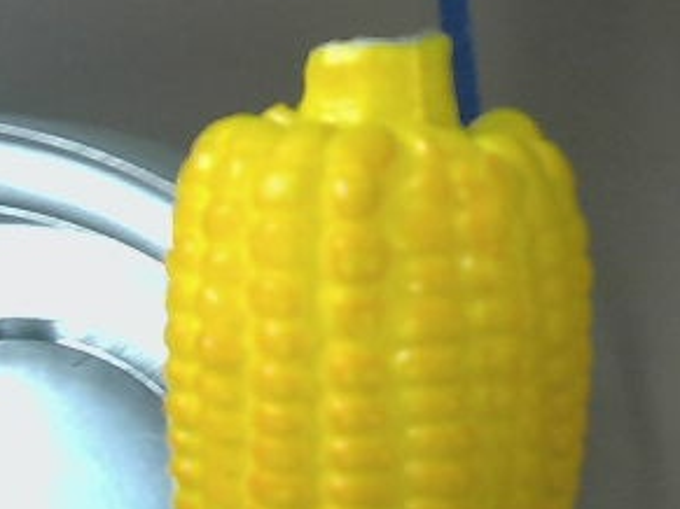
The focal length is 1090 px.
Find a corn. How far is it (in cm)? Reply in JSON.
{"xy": [379, 267], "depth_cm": 11.8}
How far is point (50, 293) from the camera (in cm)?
25.4
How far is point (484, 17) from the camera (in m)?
0.338
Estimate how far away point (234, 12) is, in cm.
34.0
